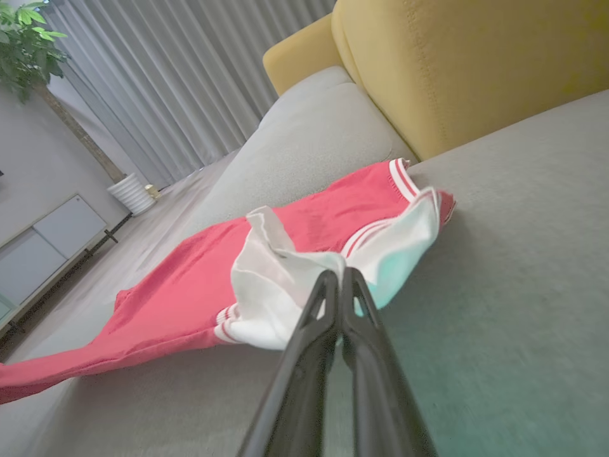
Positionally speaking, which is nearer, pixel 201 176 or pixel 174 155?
pixel 201 176

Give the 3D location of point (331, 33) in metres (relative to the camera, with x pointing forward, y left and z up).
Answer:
(2.473, -0.210, 1.480)

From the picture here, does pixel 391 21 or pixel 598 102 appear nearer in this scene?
pixel 598 102

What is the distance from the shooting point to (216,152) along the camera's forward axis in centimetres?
397.5

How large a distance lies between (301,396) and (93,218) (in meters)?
3.208

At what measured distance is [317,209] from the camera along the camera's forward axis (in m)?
0.327

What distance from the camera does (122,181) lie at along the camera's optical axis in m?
3.366

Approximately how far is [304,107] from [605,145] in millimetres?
1065

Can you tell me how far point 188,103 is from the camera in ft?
12.269

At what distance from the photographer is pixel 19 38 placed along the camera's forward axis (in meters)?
2.798

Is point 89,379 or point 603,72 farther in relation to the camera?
point 603,72

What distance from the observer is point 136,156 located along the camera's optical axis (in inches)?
159.76

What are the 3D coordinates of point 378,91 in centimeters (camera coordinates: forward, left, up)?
(85.8, -20.1, 37.1)

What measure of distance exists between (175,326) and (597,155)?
1.201ft

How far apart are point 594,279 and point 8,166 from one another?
11.895ft

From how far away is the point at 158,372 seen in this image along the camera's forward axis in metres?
0.274

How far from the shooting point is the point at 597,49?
1.286ft

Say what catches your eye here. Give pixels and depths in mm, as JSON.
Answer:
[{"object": "low pale cabinet", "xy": [12, 254], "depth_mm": 2105}, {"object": "potted plant", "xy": [6, 44], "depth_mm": 2732}]
